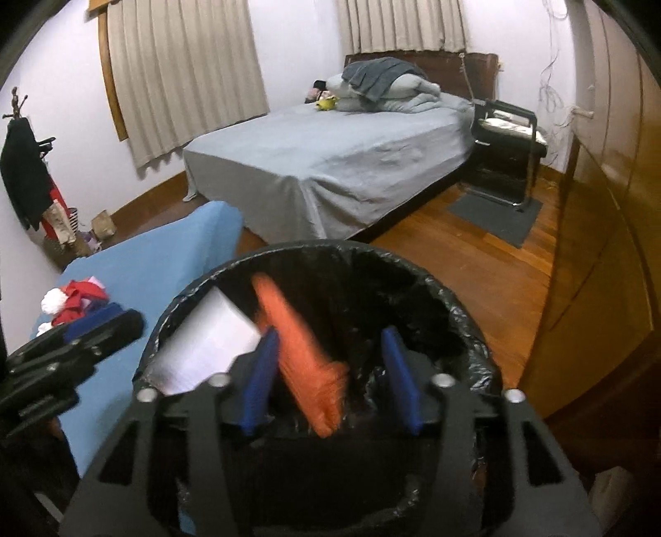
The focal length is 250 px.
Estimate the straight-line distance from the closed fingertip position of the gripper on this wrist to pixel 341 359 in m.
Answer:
0.21

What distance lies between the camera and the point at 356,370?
1.024 feet

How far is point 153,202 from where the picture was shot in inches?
79.51

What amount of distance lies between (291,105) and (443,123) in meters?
2.16

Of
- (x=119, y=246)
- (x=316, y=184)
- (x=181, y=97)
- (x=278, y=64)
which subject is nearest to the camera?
(x=119, y=246)

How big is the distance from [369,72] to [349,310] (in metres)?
1.59

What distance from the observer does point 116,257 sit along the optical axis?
41.8cm

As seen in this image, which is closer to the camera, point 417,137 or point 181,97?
point 417,137

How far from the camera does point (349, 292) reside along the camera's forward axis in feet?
1.00

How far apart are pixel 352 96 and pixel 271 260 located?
1688mm

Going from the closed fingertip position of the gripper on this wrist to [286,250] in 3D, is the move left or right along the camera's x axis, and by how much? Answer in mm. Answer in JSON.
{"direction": "left", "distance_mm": 58}

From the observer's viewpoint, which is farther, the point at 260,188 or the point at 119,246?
the point at 260,188

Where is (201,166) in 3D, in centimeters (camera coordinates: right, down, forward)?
(-89.7, -71.6, 146.6)

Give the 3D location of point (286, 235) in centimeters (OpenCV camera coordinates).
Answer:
(-17.7, -13.6, 96.0)

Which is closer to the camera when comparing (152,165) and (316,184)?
(316,184)

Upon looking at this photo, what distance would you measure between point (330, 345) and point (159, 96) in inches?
103.75

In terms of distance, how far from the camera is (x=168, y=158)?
196.0cm

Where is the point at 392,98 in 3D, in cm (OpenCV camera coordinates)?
(38.7, -110.1, 130.5)

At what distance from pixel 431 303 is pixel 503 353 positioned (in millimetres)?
654

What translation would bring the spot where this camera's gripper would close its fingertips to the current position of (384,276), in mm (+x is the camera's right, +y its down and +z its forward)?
(59, -31, 153)

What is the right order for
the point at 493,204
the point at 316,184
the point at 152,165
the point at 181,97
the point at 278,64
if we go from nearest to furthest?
1. the point at 316,184
2. the point at 493,204
3. the point at 181,97
4. the point at 152,165
5. the point at 278,64

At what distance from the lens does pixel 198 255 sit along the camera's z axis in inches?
15.29

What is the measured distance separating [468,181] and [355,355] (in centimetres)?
163.9

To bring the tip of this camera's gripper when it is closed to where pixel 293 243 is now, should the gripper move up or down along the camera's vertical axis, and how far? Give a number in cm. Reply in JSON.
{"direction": "up", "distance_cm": 7.1}

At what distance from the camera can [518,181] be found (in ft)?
4.58

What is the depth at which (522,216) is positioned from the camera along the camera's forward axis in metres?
1.16

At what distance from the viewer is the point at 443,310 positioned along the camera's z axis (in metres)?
0.22
